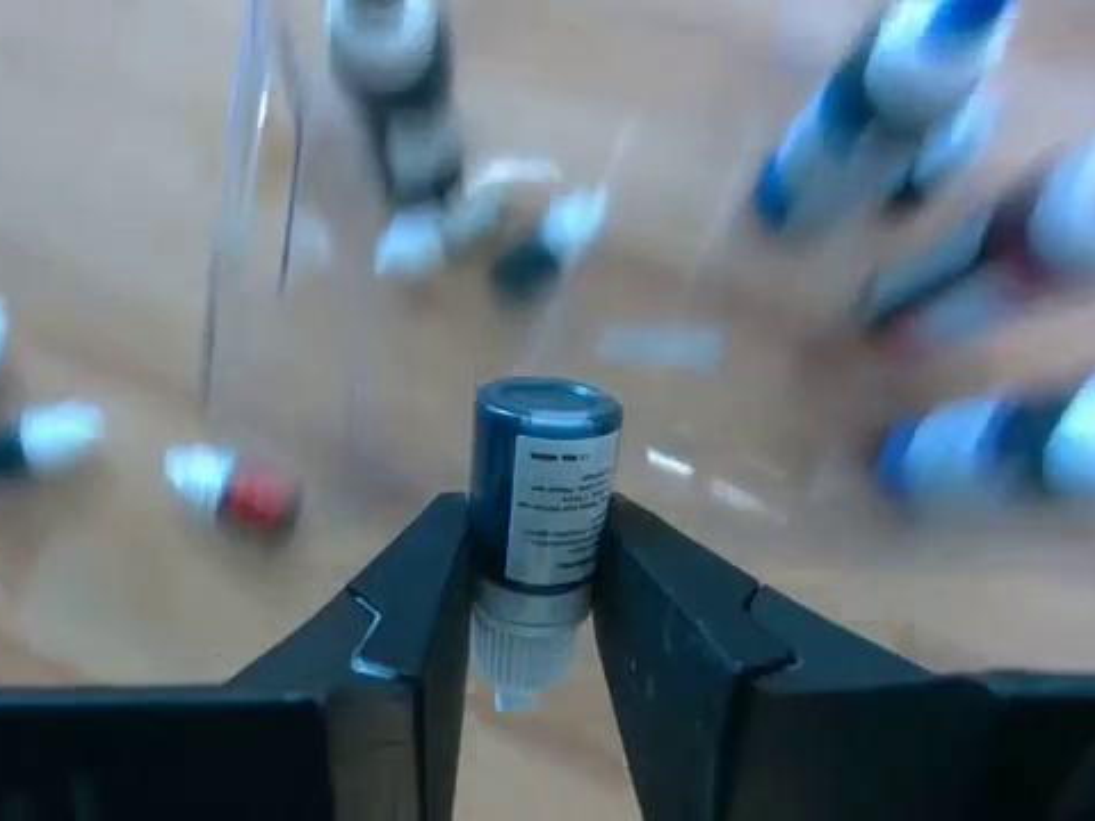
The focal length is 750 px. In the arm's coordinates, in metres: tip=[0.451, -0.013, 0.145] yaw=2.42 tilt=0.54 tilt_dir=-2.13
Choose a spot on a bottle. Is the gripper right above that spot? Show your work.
Bottle: at (1087, 220)
Going straight down, the gripper lands at: (544, 534)
Gap right in the image ≈ 0.130 m
Gap up in the image ≈ 0.073 m
Image right, in the arm's axes = (cos(yaw), sin(yaw)) = (cos(2.42), sin(2.42)) = (-0.751, 0.661)
Image up, in the arm's axes = (-sin(yaw), cos(yaw)) = (-0.661, -0.751)
Move = gap right * image right + gap up * image up = 0.130 * (-0.751, 0.661) + 0.073 * (-0.661, -0.751) = (-0.146, 0.031) m
Goal = tip + move = (0.451, -0.013) + (-0.146, 0.031) = (0.305, 0.018) m
Distance to move = sqrt((-0.146)^2 + 0.031^2) = 0.149 m
Lined up (within 0.02 m)? 0.149 >= 0.02, so no
